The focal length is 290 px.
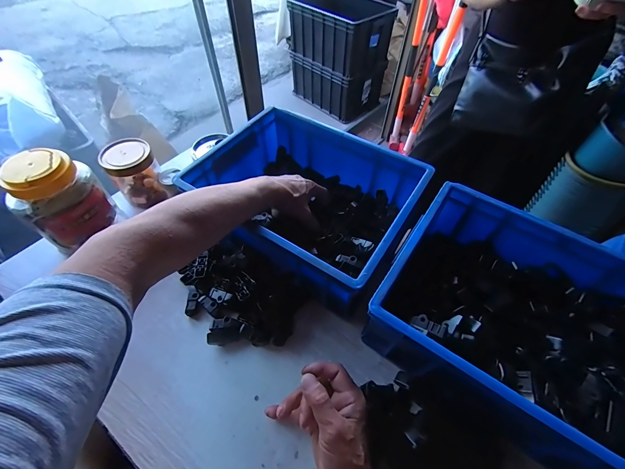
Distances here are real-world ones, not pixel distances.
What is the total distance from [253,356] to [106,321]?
240mm

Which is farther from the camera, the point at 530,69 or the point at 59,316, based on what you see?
the point at 530,69

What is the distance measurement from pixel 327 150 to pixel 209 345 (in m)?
0.405

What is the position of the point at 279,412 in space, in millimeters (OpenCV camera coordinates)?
(-39, 212, 346)

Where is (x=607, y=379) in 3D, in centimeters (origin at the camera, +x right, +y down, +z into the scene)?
(36.0, 17.7, 35.5)

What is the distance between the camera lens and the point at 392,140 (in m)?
1.880

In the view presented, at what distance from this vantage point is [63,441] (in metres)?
0.178

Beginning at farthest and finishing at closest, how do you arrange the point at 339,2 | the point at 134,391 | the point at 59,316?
the point at 339,2 → the point at 134,391 → the point at 59,316

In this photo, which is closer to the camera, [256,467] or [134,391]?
[256,467]

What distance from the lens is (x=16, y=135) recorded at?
0.782 metres

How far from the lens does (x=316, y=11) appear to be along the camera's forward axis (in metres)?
1.767

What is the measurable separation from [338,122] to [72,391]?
2118 millimetres

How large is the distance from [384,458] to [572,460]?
0.704 feet

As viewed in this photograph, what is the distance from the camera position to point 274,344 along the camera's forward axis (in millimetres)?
433

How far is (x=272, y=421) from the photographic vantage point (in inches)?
14.91

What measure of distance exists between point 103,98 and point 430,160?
117.7cm

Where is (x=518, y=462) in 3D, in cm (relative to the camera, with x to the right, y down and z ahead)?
(24.0, 26.7, 34.0)

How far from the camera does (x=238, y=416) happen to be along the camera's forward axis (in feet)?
1.253

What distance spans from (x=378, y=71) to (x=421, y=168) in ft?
5.936

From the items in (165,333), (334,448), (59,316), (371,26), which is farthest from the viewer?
(371,26)

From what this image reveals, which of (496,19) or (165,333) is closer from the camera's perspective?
(165,333)

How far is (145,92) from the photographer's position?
221.5cm

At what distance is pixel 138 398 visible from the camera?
39.1 centimetres
